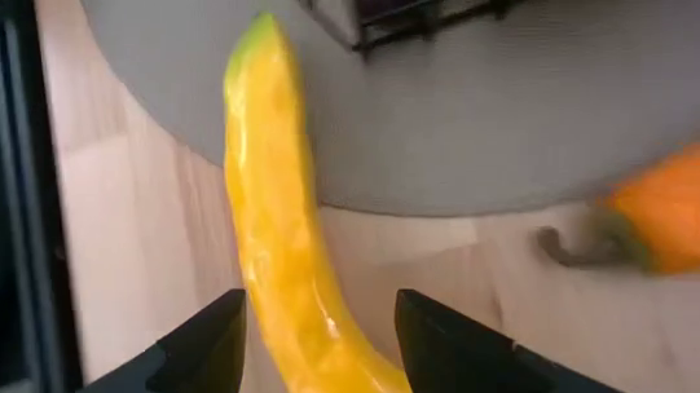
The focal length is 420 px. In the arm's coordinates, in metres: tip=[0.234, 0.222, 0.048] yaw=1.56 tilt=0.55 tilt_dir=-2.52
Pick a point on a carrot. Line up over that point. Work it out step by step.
Carrot: at (659, 212)
Where the gripper would land: (367, 288)
Error right in the image ≈ 0.087 m
Error up in the image ≈ 0.024 m
Image right, in the arm's axes = (cos(yaw), sin(yaw)) = (cos(1.56), sin(1.56)) = (0.011, 1.000)
Image up, in the arm's axes = (-sin(yaw), cos(yaw)) = (-1.000, 0.011)
Move = error right · image right + error up · image up = 0.087 · (0.011, 1.000) + 0.024 · (-1.000, 0.011) = (-0.023, 0.087) m
Goal = tip + move = (0.234, 0.222) + (-0.023, 0.087) = (0.211, 0.309) m
Length of the move = √((-0.023)² + 0.087²) = 0.090 m
Already lined up (within 0.02 m)? 0.090 ≥ 0.02, so no
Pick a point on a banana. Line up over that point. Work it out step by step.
Banana: at (290, 297)
Where the gripper would land: (367, 288)
Error right in the image ≈ -0.020 m
Error up in the image ≈ -0.001 m
Image right, in the arm's axes = (cos(yaw), sin(yaw)) = (cos(1.56), sin(1.56)) = (0.011, 1.000)
Image up, in the arm's axes = (-sin(yaw), cos(yaw)) = (-1.000, 0.011)
Move = error right · image right + error up · image up = -0.020 · (0.011, 1.000) + (-0.001) · (-1.000, 0.011) = (0.001, -0.020) m
Goal = tip + move = (0.234, 0.222) + (0.001, -0.020) = (0.235, 0.202) m
Length of the move = √(0.001² + (-0.020)²) = 0.02002 m
Already lined up (within 0.02 m)? 0.02002 ≥ 0.02, so no
